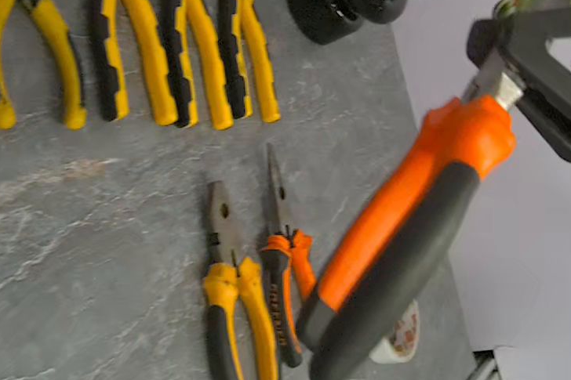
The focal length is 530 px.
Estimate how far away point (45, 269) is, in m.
0.29
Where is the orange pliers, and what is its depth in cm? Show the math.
Pixel: (394, 248)
Endpoints: (310, 372), (512, 73)
Apparent size = sqrt((512 - 310)^2 + (372 - 73)^2) = 361 px
Real size: about 11.3 cm
Depth = focal length * real size / apparent size = 530 * 11.3 / 361 = 16.6 cm
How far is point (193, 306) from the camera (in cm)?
36.9
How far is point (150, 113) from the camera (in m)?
0.38
